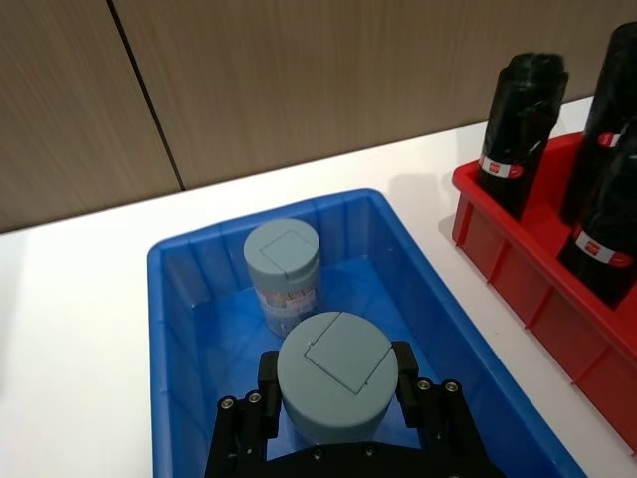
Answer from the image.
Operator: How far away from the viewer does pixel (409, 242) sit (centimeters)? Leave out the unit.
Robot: 26.4
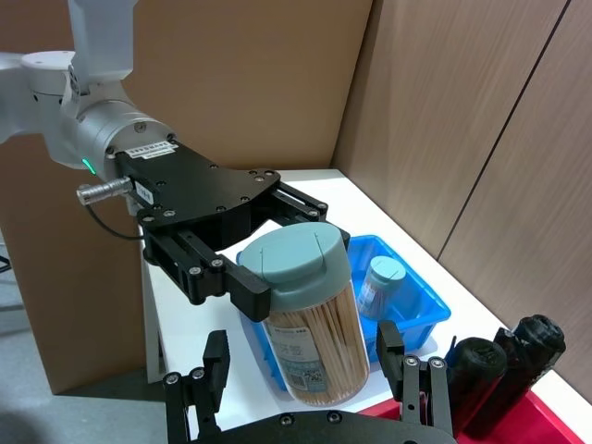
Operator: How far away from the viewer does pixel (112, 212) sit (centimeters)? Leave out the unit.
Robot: 73.9
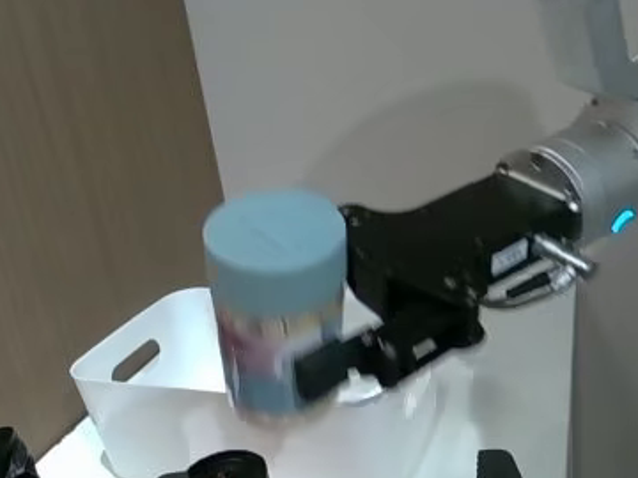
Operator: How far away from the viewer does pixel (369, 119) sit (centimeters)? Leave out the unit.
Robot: 94.5
